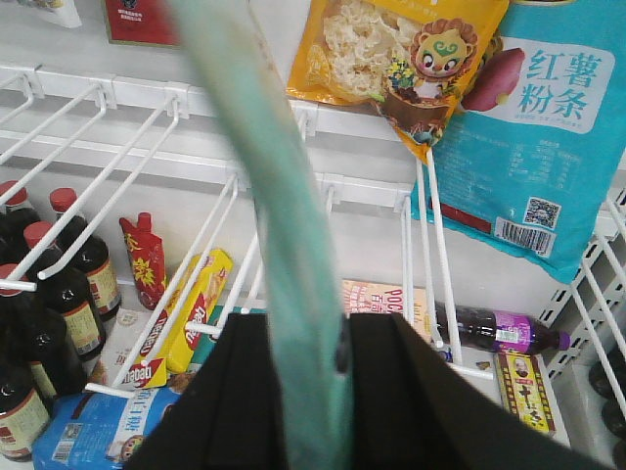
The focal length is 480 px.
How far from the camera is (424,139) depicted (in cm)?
47.0

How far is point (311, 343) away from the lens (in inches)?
3.25

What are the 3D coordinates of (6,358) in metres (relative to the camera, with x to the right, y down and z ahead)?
(-0.320, 0.144, 0.508)

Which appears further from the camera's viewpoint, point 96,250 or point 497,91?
point 96,250

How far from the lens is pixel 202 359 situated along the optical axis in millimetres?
634

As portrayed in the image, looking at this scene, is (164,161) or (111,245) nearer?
(164,161)

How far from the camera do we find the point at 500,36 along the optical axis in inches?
15.79

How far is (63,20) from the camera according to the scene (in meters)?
0.429

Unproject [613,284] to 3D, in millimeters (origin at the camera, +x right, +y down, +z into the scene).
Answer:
(432, 90, 695)

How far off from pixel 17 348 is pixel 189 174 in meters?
0.273

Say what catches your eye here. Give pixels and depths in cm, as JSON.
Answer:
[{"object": "orange pouch", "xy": [391, 59], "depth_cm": 43.1}, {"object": "blue pouch", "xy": [538, 147], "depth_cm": 43.1}, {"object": "teal pouch", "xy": [259, 187], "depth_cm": 7.6}]

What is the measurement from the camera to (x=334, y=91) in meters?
0.492

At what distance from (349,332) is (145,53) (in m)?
0.517

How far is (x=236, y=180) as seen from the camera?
61.0 cm

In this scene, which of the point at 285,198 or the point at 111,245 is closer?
the point at 285,198

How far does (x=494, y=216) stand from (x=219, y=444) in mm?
466

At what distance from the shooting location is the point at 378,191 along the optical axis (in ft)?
1.946

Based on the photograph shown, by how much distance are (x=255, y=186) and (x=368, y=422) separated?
0.142 ft
